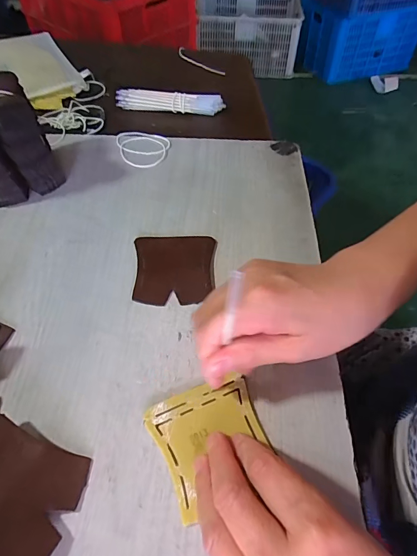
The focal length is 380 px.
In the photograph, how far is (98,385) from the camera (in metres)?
0.285

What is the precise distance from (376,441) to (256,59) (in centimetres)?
243.0

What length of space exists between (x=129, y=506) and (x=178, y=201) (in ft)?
0.921

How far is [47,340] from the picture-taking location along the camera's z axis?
0.307 m

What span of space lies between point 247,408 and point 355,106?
2265 mm

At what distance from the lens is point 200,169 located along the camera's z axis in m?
0.441

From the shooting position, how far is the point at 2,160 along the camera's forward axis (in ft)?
1.195

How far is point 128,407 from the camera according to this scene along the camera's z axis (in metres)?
0.275

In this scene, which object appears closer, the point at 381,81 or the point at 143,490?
the point at 143,490

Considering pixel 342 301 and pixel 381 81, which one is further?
pixel 381 81

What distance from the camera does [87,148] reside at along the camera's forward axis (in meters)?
0.461

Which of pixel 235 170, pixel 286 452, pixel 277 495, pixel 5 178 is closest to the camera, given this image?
pixel 277 495

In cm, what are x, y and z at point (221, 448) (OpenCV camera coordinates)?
(0.8, 10.6, 24.1)

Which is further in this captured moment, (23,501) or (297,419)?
(297,419)

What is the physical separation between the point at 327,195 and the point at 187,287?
82.7cm

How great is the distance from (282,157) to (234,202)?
104 millimetres

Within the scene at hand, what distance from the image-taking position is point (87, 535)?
0.233 metres

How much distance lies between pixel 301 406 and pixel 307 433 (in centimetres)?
1.8

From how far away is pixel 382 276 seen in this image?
0.824 feet

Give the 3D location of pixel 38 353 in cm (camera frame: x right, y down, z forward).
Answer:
(-13.2, 5.8, 30.0)

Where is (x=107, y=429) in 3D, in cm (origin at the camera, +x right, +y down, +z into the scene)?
(-6.9, 10.4, 26.6)

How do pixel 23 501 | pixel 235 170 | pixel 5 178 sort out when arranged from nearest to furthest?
pixel 23 501
pixel 5 178
pixel 235 170

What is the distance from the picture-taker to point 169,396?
0.912 feet
